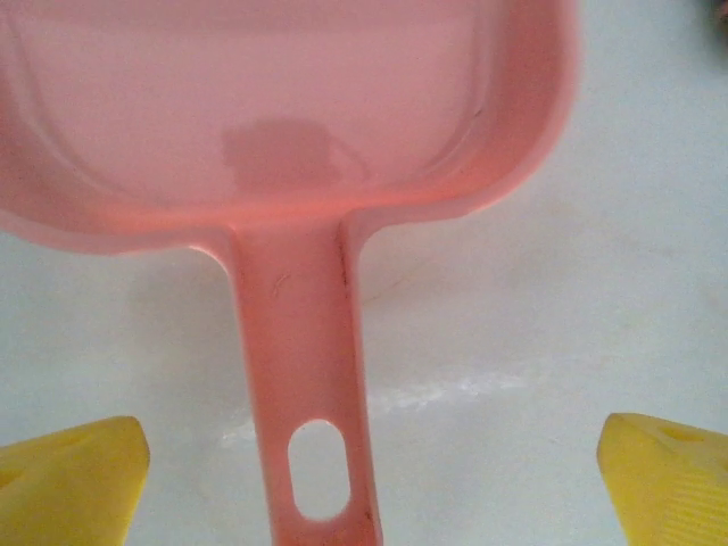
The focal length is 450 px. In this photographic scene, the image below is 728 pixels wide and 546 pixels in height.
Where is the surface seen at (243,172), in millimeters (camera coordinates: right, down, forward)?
(-32, -27, 118)

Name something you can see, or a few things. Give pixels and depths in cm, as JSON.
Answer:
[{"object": "pink plastic dustpan", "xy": [284, 102], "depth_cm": 11.7}]

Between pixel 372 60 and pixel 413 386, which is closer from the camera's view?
pixel 372 60

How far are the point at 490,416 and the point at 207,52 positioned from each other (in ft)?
0.443

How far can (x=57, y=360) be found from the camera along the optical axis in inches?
4.68

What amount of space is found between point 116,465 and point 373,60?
0.112 meters

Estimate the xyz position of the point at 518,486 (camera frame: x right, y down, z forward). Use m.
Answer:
(0.053, 0.074, 0.154)

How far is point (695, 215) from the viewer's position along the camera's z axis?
5.75 inches

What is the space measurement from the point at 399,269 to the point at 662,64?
0.101 metres

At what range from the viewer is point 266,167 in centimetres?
11.9

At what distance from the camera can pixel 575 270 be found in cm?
14.2

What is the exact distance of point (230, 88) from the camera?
0.374 ft

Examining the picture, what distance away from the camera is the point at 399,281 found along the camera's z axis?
0.132m

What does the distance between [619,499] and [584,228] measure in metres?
0.081

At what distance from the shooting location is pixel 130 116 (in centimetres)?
11.1

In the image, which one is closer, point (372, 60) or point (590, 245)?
point (372, 60)

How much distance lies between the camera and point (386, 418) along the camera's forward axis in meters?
0.139
